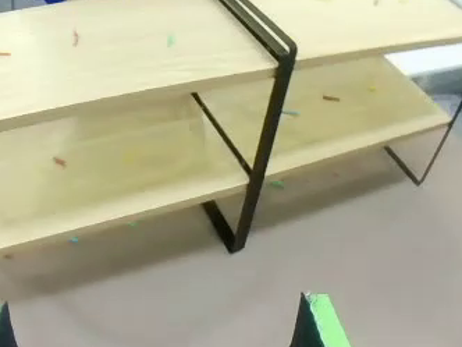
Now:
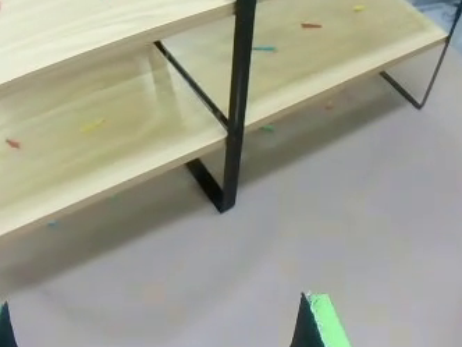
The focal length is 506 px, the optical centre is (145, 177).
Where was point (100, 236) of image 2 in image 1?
[120, 259]
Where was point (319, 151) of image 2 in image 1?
[323, 211]
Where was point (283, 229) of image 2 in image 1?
[284, 275]
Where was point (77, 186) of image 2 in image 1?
[114, 206]
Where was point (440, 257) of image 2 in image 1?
[422, 316]
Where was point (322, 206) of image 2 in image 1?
[321, 260]
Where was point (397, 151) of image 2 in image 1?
[393, 220]
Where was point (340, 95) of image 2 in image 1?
[348, 165]
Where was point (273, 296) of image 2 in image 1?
[269, 331]
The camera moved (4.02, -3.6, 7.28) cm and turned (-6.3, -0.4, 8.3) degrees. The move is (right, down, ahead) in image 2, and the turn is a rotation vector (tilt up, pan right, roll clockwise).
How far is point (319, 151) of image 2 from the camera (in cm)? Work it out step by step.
In image 1: (323, 211)
Lens distortion: too large to triangulate
Depth ≈ 74.0 cm
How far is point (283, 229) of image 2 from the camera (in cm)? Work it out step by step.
In image 1: (284, 275)
Lens distortion: too large to triangulate
Depth ≈ 66.8 cm
